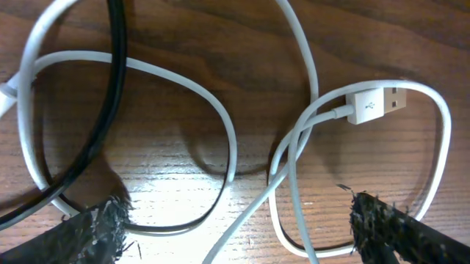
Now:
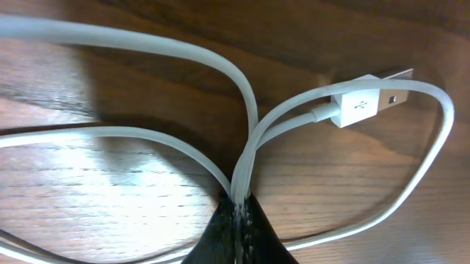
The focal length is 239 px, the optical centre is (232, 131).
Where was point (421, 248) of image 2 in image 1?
out of view
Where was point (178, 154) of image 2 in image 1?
[428, 100]
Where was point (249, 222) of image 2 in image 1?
on the gripper
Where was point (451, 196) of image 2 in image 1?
out of view
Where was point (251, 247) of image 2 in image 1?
on the gripper
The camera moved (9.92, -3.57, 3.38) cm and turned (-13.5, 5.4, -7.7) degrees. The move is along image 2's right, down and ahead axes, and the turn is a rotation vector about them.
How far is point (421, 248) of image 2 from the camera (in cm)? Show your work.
Match in image 1: out of view, so can't triangulate
Estimated depth: about 16.1 cm
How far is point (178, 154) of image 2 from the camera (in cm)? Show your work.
Match in image 1: (428, 100)
Lens distortion: small
Without the rotation = (428, 100) rotated by (13.5, -5.4, 7.7) degrees = (407, 70)
Parallax in x = 407 - 178 = 229 px
Pixels from centre = 407 - 232 = 175 px
Depth = (focal length * move right - pixels from centre * move ahead) / parallax = (239 * 9.92 - 175 * 3.38) / 229 = (2370.88 - 591.5) / 229 = 1779.38 / 229 = 7.8 cm
